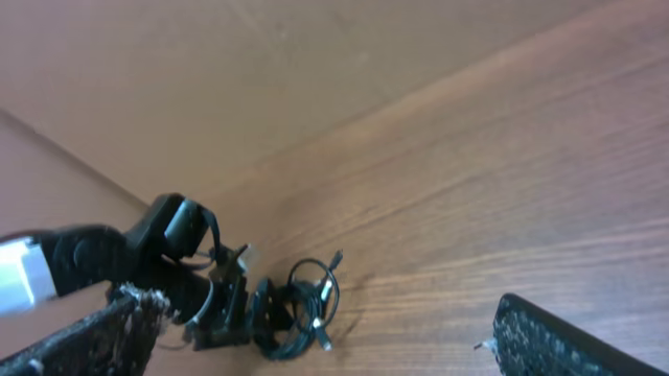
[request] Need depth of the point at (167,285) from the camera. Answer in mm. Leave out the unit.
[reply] 379
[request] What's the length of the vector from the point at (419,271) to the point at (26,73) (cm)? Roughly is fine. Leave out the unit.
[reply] 88
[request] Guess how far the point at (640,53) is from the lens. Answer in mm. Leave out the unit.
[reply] 423
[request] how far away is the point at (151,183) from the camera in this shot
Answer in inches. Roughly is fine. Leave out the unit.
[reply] 37
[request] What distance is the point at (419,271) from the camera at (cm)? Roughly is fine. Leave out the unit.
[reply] 42
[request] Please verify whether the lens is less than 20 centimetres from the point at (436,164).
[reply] no
